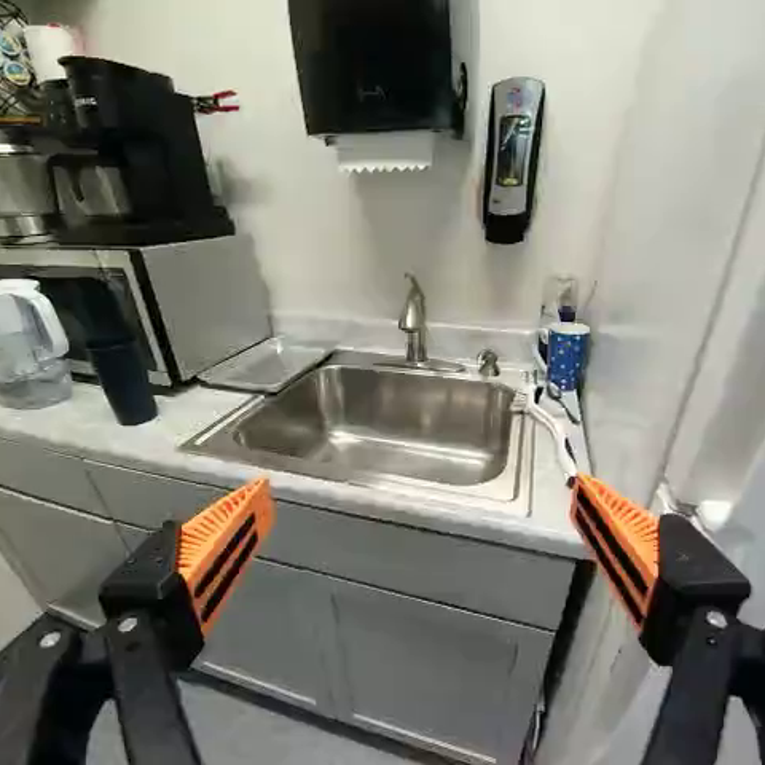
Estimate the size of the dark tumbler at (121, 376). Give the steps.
Real size ≈ 15.6 cm
Edges: (111, 344), (138, 424)
Size in the image = √((138 - 111)² + (424 - 344)²) = 84 px
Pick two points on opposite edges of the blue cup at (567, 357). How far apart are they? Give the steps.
Real size ≈ 14.3 cm
Edges: (566, 389), (569, 323)
Size in the image = √((569 - 566)² + (389 - 323)²) = 66 px
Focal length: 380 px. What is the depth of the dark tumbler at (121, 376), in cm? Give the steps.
Distance from the camera = focal length × real size / size in the image = 380 × 15.6 / 84 = 70.6 cm
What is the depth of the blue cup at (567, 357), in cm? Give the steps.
Distance from the camera = focal length × real size / size in the image = 380 × 14.3 / 66 = 82.3 cm
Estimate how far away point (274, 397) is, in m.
0.83
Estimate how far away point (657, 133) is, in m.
0.47
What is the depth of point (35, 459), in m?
0.73
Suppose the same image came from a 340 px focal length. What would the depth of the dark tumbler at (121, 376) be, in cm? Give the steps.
Distance from the camera = focal length × real size / size in the image = 340 × 15.6 / 84 = 63.1 cm
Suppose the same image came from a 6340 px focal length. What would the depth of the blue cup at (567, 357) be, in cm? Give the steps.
Distance from the camera = focal length × real size / size in the image = 6340 × 14.3 / 66 = 1373.7 cm
